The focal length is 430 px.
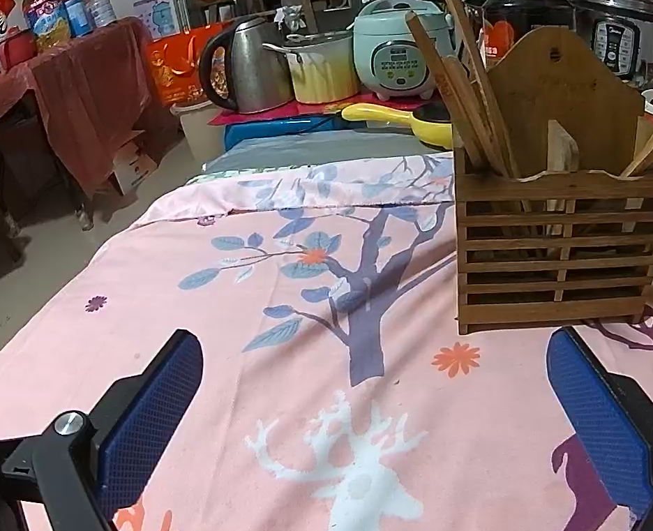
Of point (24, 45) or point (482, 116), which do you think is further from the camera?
point (24, 45)

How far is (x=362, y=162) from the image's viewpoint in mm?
541

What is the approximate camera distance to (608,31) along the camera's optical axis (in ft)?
2.02

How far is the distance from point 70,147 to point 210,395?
5.029ft

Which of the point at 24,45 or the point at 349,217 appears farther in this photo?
the point at 24,45

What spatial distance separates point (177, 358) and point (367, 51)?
0.83 metres

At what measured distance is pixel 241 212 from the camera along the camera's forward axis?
50.6 cm

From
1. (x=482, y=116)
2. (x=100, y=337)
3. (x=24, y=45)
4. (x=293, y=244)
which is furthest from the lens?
(x=24, y=45)

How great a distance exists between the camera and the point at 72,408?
272 mm

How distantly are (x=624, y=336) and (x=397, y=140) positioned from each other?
50.9 cm

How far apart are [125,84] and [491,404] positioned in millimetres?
1976

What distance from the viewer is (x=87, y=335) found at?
0.34m

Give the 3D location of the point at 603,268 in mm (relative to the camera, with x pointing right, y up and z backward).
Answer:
(183, -7, -243)

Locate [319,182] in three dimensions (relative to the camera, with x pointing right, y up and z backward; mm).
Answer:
(-9, 96, -494)

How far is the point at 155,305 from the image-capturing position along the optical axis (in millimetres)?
369

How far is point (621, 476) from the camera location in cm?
6.0

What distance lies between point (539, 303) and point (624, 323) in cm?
7.3

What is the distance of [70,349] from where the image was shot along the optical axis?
32.8cm

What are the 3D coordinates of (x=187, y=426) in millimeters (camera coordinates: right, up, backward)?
(-90, -104, -253)

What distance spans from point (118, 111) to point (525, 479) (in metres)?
1.95

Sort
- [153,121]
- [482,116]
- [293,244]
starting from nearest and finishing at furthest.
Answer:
[482,116], [293,244], [153,121]

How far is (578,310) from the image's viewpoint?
0.26m

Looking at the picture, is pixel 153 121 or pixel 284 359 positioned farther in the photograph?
pixel 153 121
